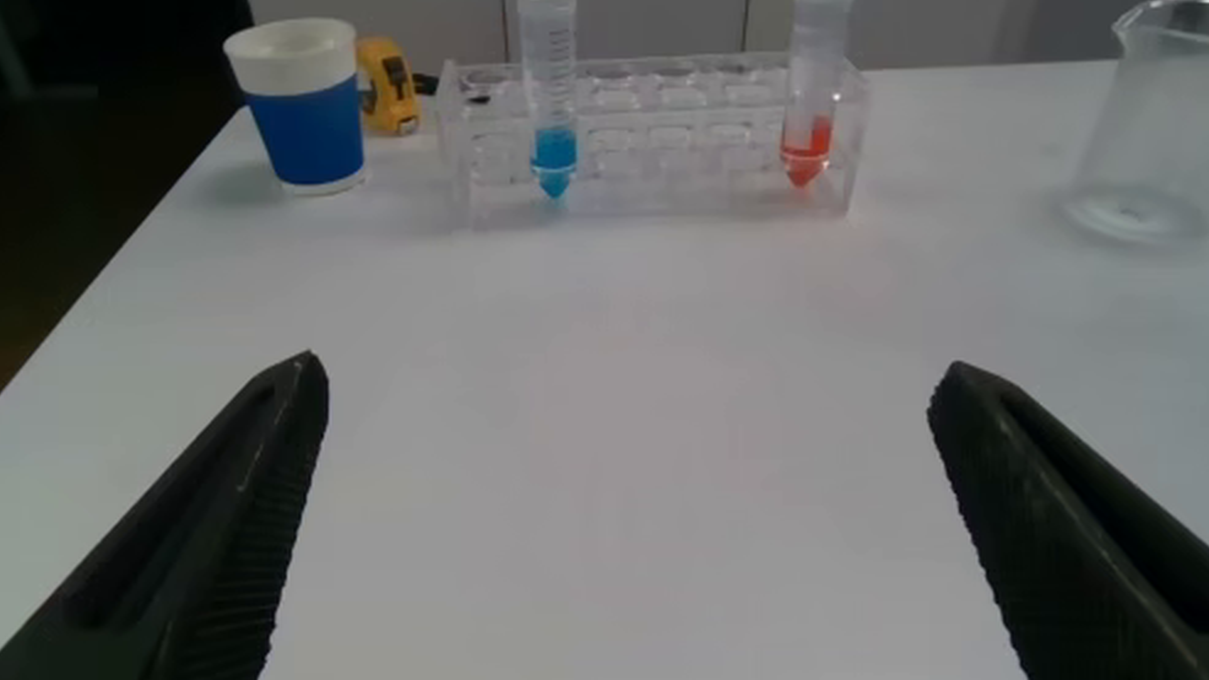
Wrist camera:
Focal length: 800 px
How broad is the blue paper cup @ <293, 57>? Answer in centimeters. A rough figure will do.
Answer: 6 cm
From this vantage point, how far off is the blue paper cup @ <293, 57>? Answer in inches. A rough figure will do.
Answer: 18 in
